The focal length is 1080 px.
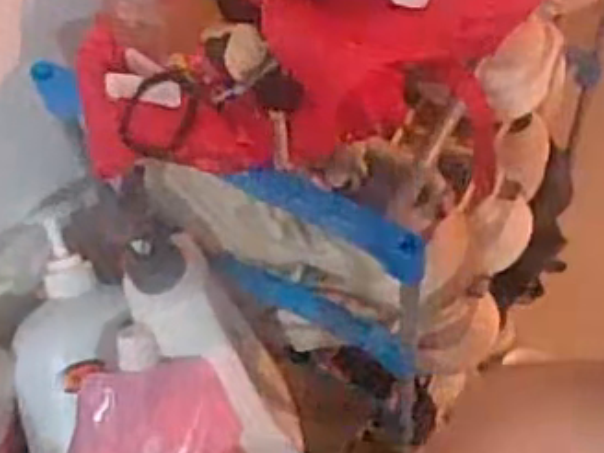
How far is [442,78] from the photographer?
2.002 ft

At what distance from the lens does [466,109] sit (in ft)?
2.037

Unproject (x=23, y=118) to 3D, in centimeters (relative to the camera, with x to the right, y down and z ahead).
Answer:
(-18.2, -7.0, 72.3)

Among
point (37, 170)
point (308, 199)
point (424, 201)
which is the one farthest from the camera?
point (37, 170)

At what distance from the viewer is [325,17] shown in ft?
1.984

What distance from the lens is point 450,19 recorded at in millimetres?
600

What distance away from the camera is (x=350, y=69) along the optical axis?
0.604 meters

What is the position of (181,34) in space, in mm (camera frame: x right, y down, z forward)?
(-71, -114, 647)

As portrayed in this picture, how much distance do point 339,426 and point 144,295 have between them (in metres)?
0.250

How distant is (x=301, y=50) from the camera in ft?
1.990

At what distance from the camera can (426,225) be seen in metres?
0.670

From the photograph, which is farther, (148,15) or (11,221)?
(11,221)

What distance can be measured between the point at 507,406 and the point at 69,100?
1.374 ft

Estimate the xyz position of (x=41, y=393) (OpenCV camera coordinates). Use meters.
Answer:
(-0.180, 0.115, 0.761)

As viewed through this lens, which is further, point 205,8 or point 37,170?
point 37,170

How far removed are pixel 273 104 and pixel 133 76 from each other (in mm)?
80

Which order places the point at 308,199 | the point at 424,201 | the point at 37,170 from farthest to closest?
the point at 37,170, the point at 424,201, the point at 308,199

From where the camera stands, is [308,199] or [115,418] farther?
[115,418]

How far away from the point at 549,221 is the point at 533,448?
85.2cm

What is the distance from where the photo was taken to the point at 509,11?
23.63 inches

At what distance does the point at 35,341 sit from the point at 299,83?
11.42 inches

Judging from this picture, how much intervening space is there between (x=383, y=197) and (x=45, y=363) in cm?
27.4

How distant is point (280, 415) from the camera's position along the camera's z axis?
0.840 m
